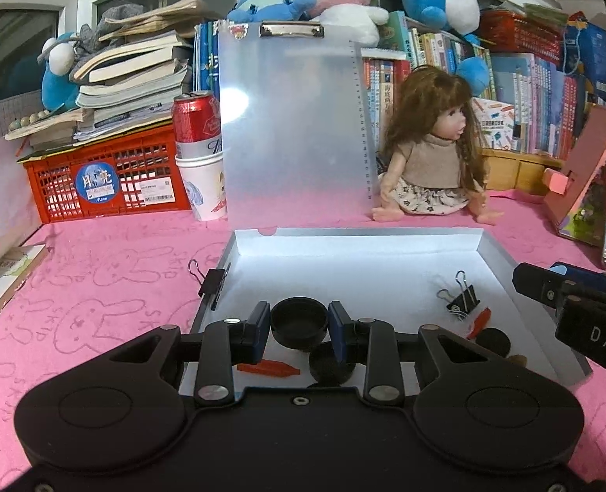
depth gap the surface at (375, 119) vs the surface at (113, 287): 149 mm
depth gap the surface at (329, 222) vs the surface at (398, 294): 138 mm
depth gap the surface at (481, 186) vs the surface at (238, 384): 222 mm
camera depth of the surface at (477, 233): 310 mm
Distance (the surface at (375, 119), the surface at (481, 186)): 208 mm
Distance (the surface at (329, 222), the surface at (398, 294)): 168 mm
